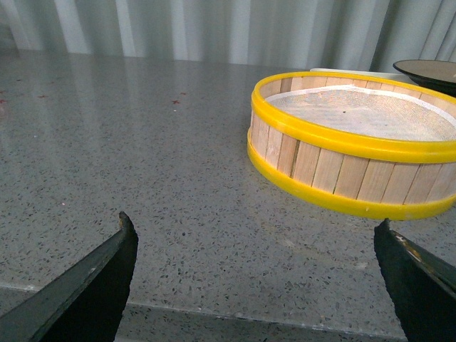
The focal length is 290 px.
How far forward must the end effector still travel before its fingertips draw level with the yellow-rimmed wooden steamer basket at pixel (349,172)? I need it in centimeters. A rough figure will do. Number only.
11
Side of the yellow-rimmed wooden steamer basket at pixel (349,172) with respect to the end effector: left or right?
right
